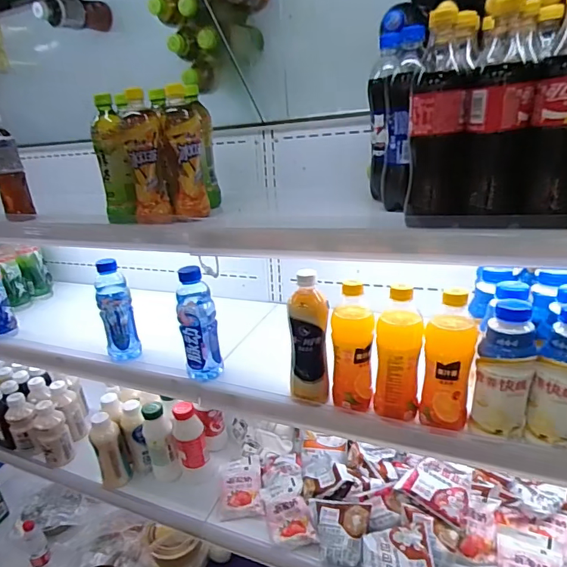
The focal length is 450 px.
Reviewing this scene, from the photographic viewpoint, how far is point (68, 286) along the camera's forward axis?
129.3 cm

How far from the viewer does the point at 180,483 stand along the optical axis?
949mm

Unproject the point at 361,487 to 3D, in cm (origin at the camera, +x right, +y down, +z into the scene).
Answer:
(13.8, 36.9, 81.0)

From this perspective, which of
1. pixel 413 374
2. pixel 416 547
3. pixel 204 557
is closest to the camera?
pixel 413 374

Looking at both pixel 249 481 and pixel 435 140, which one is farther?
pixel 249 481

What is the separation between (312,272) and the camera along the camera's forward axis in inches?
26.94

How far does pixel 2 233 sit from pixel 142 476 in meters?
0.724

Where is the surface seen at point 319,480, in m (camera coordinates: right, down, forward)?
(0.067, 0.377, 0.848)

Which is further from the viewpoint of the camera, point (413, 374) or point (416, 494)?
point (416, 494)

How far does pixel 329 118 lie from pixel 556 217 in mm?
538

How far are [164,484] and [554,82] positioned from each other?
3.094 feet

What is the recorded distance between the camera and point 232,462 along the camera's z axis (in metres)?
0.973

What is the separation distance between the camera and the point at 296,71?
109.8 cm

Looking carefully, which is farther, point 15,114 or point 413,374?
point 15,114

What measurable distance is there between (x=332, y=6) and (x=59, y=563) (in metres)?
1.608

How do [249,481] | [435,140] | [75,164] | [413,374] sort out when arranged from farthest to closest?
[75,164] > [249,481] > [413,374] > [435,140]

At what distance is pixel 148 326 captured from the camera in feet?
3.052

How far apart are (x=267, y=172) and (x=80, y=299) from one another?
0.664 m

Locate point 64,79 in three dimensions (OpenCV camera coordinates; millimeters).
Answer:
(-764, -702, 1563)

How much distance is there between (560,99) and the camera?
521 mm

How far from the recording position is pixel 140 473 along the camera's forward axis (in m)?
0.945

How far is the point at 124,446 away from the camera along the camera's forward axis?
93.1cm

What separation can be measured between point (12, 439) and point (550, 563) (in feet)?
3.612
